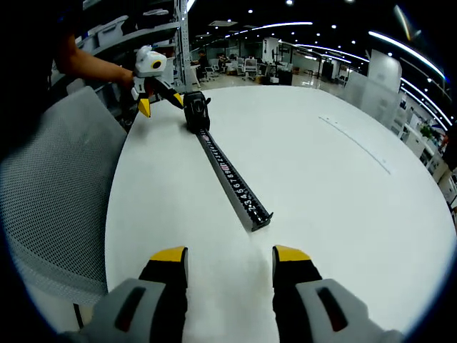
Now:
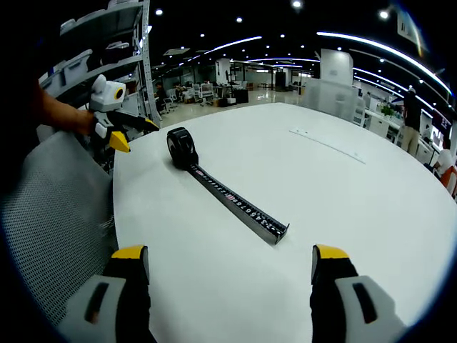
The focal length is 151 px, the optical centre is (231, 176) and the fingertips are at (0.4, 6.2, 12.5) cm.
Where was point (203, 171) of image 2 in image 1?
[210, 137]
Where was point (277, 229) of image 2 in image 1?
[259, 215]
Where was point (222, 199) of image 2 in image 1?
[216, 167]
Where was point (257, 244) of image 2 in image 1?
[232, 224]
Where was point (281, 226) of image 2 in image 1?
[264, 213]
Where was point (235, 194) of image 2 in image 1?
[231, 165]
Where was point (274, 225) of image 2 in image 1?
[257, 209]
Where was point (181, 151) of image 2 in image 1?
[192, 113]
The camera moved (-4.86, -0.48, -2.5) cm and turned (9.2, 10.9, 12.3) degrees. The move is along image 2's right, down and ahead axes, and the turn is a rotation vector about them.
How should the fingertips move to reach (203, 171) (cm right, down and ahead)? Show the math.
Same point in image 1: (210, 137)
Lens distortion: small
Corrected for the turn = (210, 137) rotated by (-9.2, -10.9, -12.3) degrees = (175, 169)
Disparity in x = 175 - 203 = -28 px
Pixels from centre = 175 - 231 = -56 px
Depth = (focal length · move right - pixels from centre · move ahead) / disparity = (151 · (-4.86) - (-56) · (-2.5)) / (-28) = (-733.86 - 140) / (-28) = -873.86 / (-28) = 31.2 cm
Right of the camera = (x - centre x) · depth / focal length = (203 - 231) · 31.2 / 151 = -5.8 cm
Down from the camera = (y - centre y) · depth / focal length = (171 - 176) · 31.2 / 151 = -1.0 cm
From the fingertips = (right, down, depth) - fingertips = (-5.8, -1.0, 31.2) - (0.4, 6.2, 12.5) = (-6.2, -7.2, 18.7) cm
Would closing now pinch that exact spot? no
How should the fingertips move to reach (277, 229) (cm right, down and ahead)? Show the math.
Same point in image 1: (259, 215)
Lens distortion: too large to triangulate
Depth by eye ≈ 18.0 cm
Right of the camera ≈ 6.0 cm
Down from the camera ≈ 6.7 cm
From the fingertips = (right, down, depth) - fingertips = (6.0, 6.7, 18.0) - (0.4, 6.2, 12.5) = (5.6, 0.5, 5.5) cm
Would closing now pinch that exact spot? no
